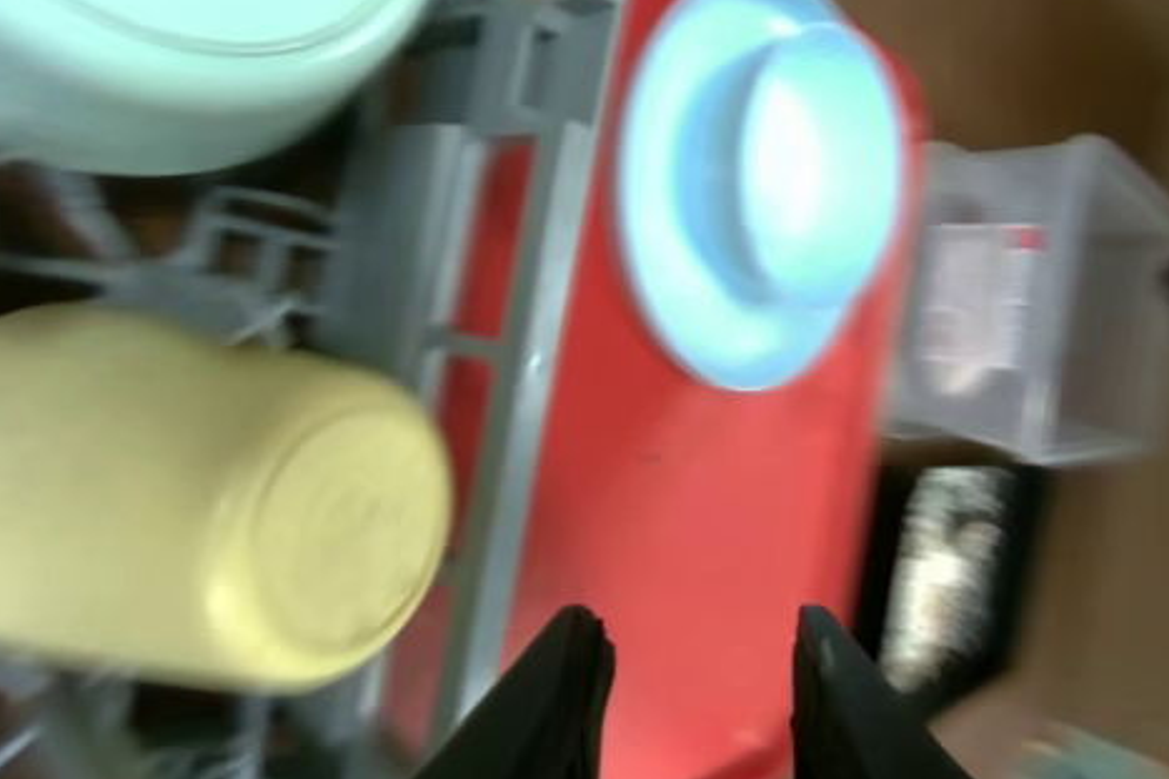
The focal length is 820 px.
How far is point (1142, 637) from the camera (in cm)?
91.5
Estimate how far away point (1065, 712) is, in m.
0.96
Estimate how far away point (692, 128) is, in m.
0.33
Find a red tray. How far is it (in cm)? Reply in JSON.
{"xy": [697, 529], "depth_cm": 39.3}
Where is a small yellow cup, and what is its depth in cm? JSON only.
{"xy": [176, 492], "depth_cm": 13.1}
